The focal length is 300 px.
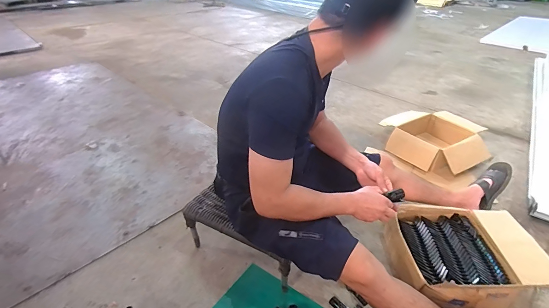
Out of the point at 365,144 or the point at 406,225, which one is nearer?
the point at 406,225

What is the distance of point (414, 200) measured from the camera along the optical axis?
117.3 cm

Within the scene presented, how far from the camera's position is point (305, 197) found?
75.3 cm

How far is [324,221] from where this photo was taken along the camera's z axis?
2.588ft

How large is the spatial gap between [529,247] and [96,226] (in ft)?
5.04

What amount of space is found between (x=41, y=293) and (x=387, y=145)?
1592 mm

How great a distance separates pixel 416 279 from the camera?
90.4 centimetres

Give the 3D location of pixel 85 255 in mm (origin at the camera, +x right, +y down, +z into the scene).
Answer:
(-678, 363, 1080)

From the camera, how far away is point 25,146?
63.36 inches

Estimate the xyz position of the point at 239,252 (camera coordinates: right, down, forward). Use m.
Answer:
(-0.127, 0.359, 1.091)

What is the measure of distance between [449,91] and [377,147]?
1.03m

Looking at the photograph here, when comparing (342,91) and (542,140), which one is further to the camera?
(342,91)

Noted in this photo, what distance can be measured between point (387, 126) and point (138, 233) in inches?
53.80

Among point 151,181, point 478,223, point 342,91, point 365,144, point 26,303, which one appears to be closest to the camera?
point 26,303

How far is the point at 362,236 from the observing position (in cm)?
116.7

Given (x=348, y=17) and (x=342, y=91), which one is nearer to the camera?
(x=348, y=17)

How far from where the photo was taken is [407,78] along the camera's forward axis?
2427 millimetres

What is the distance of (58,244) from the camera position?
1110 mm

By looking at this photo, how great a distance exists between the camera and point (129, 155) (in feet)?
5.26

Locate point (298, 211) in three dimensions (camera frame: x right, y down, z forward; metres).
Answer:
(0.061, 0.144, 0.758)

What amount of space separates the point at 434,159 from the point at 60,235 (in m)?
1.65

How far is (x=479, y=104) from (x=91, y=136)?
258.5 cm

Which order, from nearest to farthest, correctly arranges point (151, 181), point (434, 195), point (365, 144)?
point (434, 195), point (151, 181), point (365, 144)
